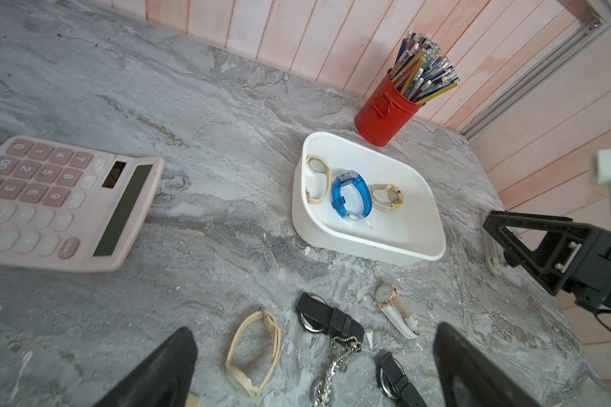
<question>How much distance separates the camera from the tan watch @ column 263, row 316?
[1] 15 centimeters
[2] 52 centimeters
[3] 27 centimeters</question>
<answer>[3]</answer>
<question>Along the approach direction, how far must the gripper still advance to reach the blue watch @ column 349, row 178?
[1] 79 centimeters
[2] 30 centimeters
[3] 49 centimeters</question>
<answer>[2]</answer>
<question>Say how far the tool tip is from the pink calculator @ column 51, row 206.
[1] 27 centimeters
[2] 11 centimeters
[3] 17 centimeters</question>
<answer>[1]</answer>
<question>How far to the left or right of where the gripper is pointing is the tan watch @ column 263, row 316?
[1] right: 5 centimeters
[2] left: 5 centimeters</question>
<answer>[2]</answer>
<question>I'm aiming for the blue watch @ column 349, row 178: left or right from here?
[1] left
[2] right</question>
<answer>[2]</answer>
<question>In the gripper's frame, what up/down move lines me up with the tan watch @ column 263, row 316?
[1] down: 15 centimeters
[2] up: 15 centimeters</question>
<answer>[1]</answer>
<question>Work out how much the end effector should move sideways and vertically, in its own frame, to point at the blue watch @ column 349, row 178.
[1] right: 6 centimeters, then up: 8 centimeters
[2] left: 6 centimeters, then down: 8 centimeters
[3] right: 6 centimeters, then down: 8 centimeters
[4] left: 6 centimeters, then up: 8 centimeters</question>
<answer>[3]</answer>
